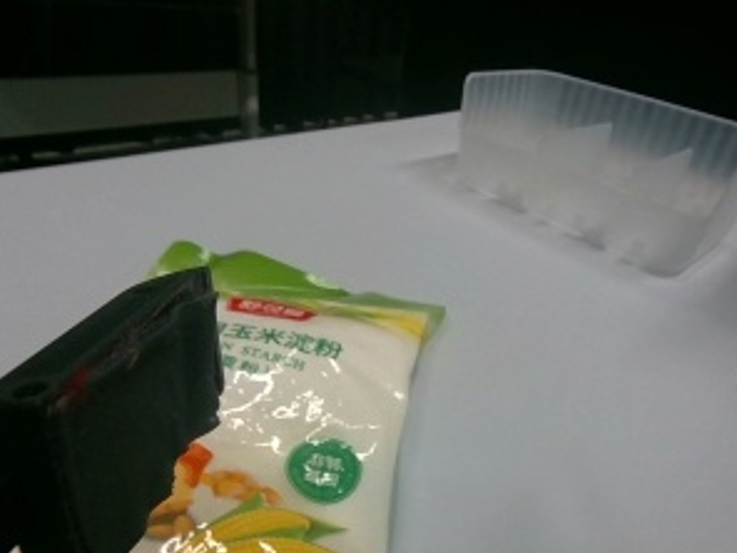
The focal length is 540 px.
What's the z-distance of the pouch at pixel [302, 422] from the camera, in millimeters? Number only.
198

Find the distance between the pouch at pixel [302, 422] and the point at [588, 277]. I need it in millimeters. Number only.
246

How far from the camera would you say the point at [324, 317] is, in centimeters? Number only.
25.5

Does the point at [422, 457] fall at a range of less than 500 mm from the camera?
Yes.

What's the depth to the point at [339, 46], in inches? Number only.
101.8

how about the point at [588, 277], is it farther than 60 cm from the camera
No.

